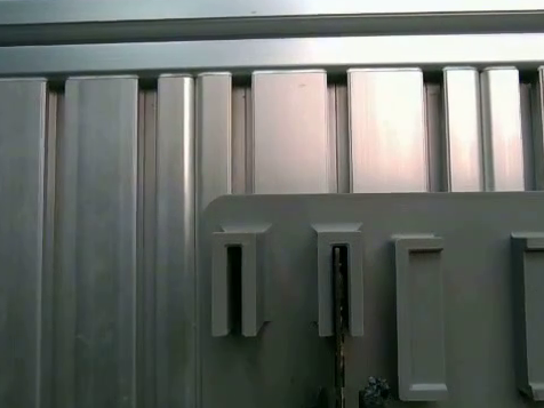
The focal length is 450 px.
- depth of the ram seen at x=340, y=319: 0.16 metres
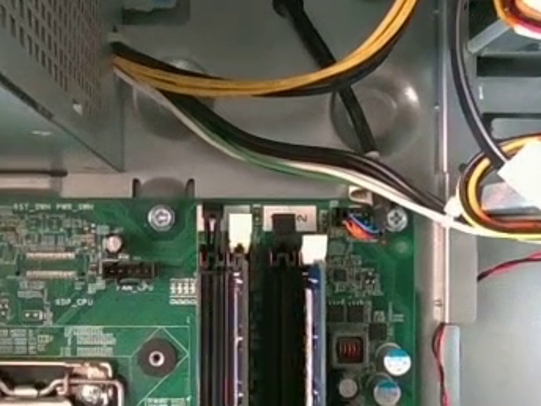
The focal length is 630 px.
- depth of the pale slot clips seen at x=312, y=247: 0.18 metres
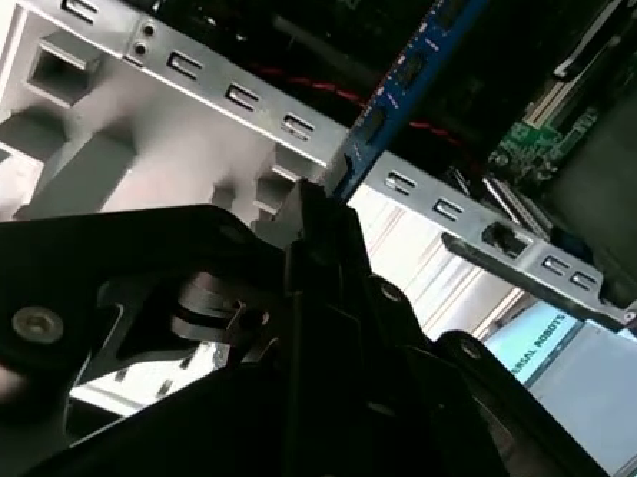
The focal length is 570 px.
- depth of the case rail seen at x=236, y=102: 0.20 metres
